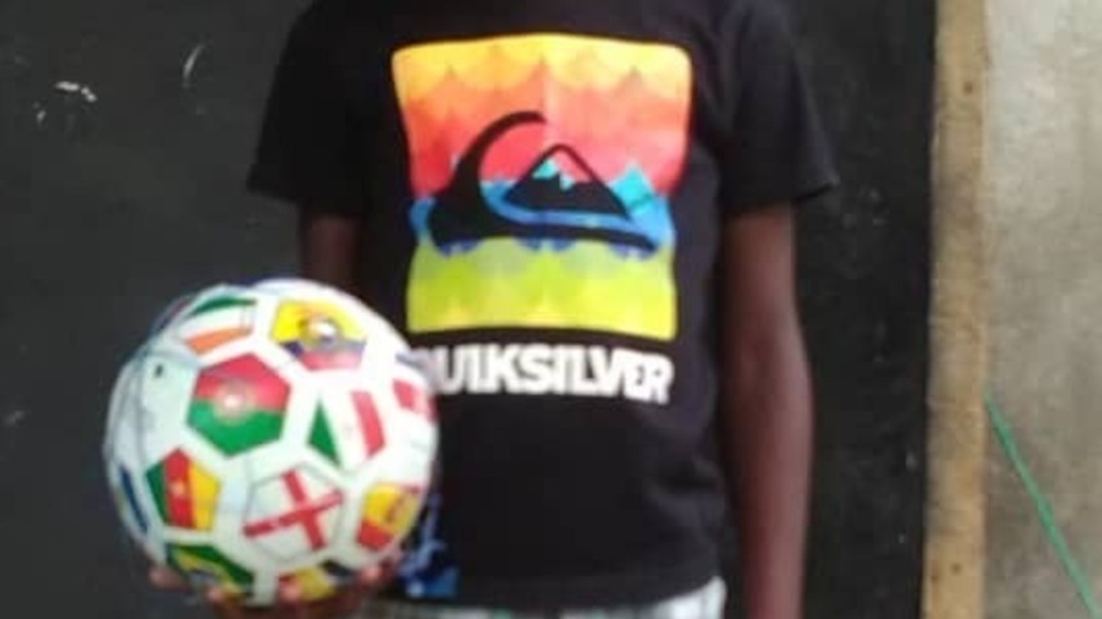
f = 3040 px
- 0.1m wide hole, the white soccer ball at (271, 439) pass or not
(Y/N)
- N
